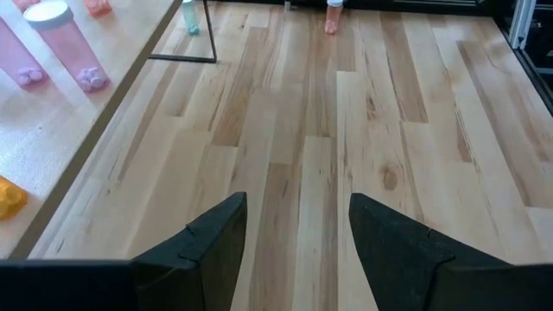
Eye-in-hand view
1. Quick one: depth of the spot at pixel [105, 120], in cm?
I'd estimate 21.9 centimetres.
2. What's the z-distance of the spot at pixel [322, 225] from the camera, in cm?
The spot at pixel [322, 225] sits about 31.8 centimetres away.
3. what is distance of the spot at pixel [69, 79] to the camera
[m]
Depth: 0.235 metres.
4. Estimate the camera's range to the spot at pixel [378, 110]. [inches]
Maybe 16.4 inches.
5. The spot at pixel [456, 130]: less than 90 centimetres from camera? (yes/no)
Yes.
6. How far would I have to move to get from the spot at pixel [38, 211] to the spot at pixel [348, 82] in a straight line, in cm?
Around 41.4 centimetres.
